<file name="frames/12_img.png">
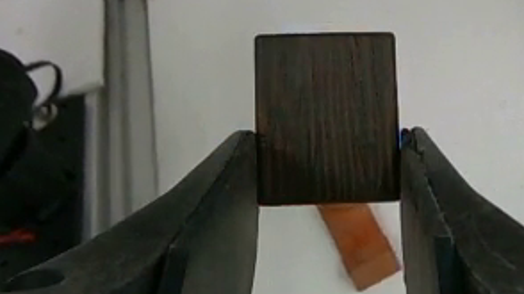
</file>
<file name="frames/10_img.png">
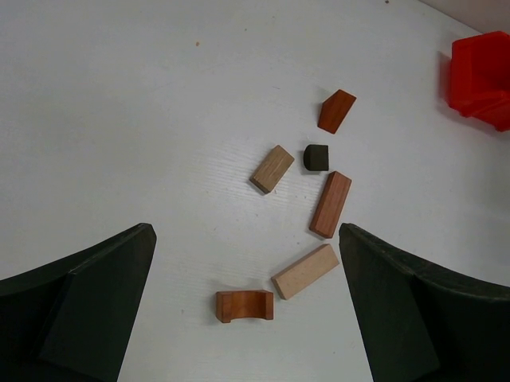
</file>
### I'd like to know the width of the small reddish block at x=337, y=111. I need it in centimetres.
3.6 cm

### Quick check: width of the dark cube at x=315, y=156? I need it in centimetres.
3.4 cm

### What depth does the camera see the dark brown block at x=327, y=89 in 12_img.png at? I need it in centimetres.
14.6 cm

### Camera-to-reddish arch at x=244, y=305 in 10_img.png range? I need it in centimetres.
35.5 cm

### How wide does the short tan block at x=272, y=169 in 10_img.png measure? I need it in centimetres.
3.4 cm

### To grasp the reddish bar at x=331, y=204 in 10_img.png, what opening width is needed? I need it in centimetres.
3.4 cm

